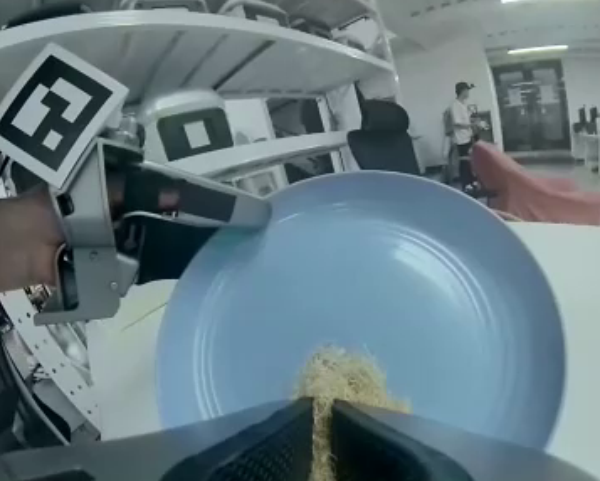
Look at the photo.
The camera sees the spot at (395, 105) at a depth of 111.0 cm.
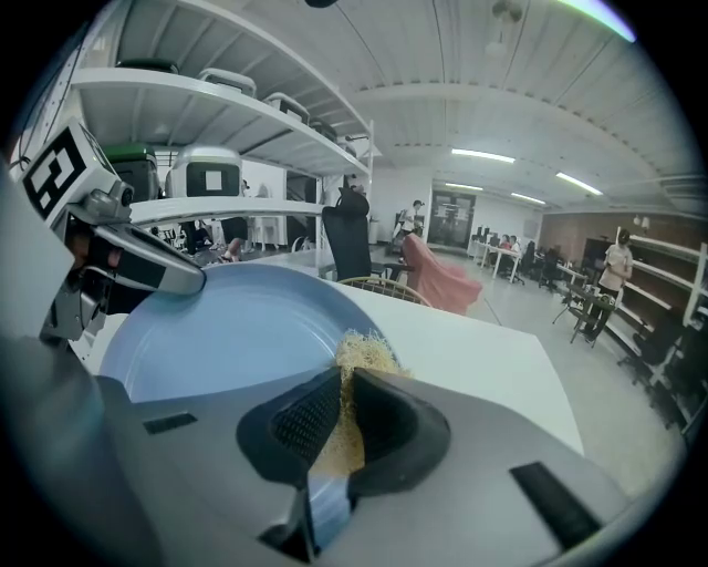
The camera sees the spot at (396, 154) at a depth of 351.3 cm.
